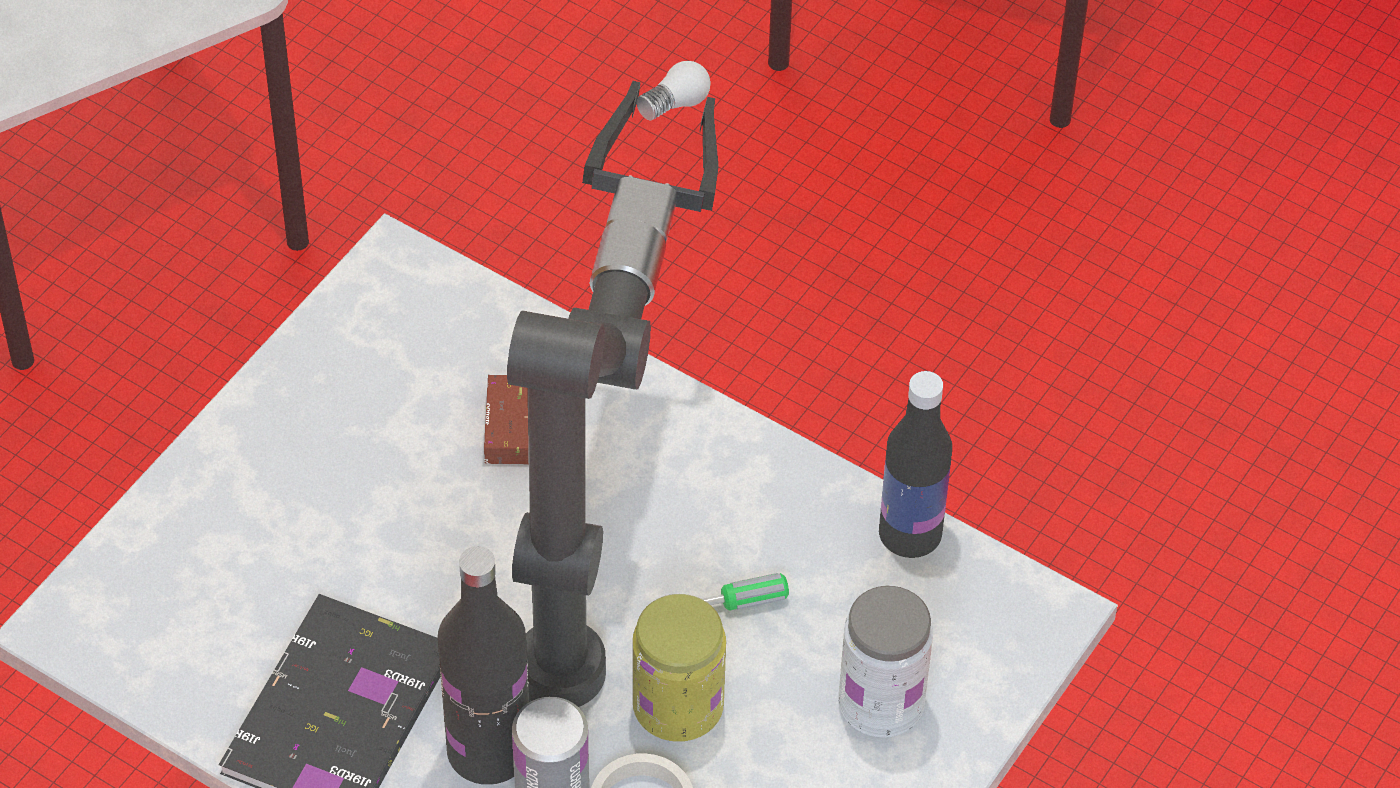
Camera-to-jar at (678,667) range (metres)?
3.15 meters
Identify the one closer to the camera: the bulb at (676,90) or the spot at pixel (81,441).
the bulb at (676,90)
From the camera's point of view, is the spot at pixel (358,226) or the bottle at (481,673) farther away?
the spot at pixel (358,226)
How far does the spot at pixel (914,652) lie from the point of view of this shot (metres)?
3.16 meters
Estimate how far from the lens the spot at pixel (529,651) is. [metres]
3.27 meters
